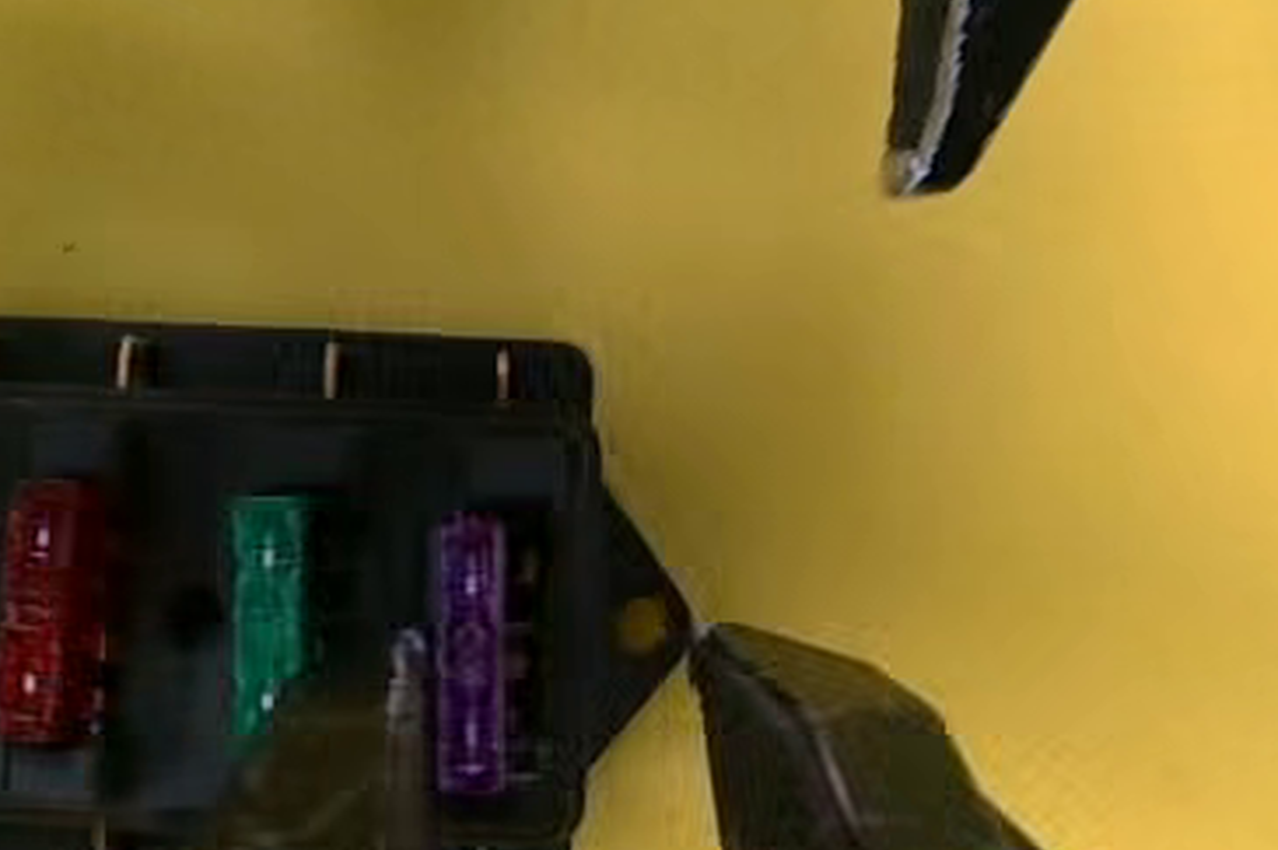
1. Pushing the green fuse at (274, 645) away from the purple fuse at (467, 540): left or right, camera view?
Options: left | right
left
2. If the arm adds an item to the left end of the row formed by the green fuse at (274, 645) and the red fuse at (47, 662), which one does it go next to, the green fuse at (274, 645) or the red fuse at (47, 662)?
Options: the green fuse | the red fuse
the red fuse
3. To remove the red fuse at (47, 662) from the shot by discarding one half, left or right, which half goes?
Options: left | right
left
